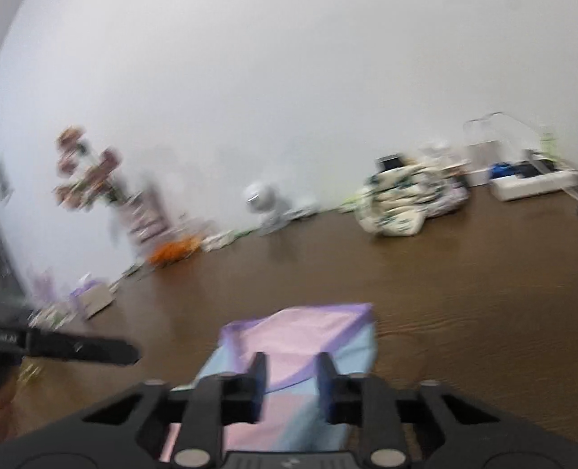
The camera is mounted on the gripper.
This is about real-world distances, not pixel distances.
distance point (8, 202) and point (171, 275)
A rough figure will do. Spell it out. Answer: Two thousand one hundred ninety-seven millimetres
Tell me how far it is between point (296, 367) and point (348, 63). A rough figure will do. Spell it out. Answer: Seven hundred one millimetres
Which of point (348, 63) or point (296, 367) is the shorter distance from the camera? Answer: Point (296, 367)
Tell me how far into the scene point (8, 202) sits, measured from the camera. A rough figure will do. Spell it out. Answer: One thousand eight hundred ninety-eight millimetres
